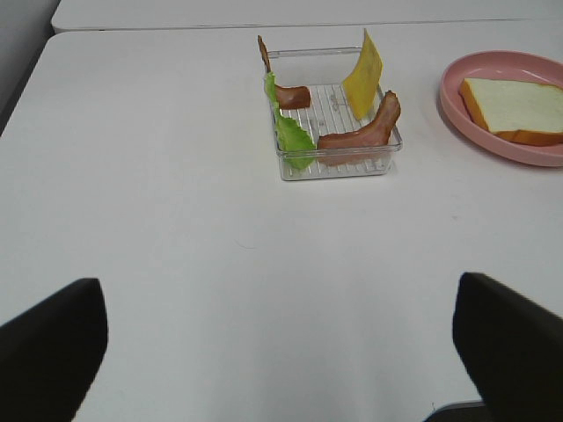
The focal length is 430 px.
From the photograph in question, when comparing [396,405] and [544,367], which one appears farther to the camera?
[396,405]

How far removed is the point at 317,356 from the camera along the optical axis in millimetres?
358

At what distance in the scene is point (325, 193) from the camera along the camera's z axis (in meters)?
0.473

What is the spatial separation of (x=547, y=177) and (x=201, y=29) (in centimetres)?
52.9

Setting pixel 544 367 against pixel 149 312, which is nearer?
pixel 544 367

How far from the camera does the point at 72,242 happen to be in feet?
1.400

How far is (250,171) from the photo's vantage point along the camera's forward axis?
49.3 cm

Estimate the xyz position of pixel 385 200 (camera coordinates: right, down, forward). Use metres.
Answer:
(0.114, 0.009, 0.470)

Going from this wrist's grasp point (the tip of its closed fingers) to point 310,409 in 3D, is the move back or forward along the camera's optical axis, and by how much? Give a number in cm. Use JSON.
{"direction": "forward", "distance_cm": 21.1}

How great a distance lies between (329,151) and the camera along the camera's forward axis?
46.4cm

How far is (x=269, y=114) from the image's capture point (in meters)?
0.561

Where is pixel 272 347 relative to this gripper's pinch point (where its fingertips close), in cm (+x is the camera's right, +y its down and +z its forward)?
(-0.6, 9.8, 24.1)

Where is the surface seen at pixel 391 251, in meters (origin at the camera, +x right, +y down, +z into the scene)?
(0.110, 0.058, 0.427)

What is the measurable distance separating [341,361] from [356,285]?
0.238 feet

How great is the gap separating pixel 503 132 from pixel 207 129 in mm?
351

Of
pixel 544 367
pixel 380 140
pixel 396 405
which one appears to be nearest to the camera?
pixel 544 367

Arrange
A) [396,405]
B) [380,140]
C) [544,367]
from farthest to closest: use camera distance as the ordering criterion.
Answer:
[380,140]
[396,405]
[544,367]

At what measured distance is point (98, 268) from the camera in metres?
0.408

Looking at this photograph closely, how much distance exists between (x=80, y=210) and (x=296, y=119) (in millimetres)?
274

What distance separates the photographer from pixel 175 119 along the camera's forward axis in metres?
0.551

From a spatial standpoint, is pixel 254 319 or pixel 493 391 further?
pixel 254 319

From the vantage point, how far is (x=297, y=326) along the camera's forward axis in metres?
0.374

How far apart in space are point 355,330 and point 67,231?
0.294m

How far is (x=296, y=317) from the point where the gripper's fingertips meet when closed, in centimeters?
27.1

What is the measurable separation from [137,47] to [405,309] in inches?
20.79

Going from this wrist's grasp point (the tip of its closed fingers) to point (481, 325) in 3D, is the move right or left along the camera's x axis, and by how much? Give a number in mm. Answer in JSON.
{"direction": "right", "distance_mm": 50}

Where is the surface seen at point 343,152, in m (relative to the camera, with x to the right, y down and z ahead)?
(0.068, -0.042, 0.465)
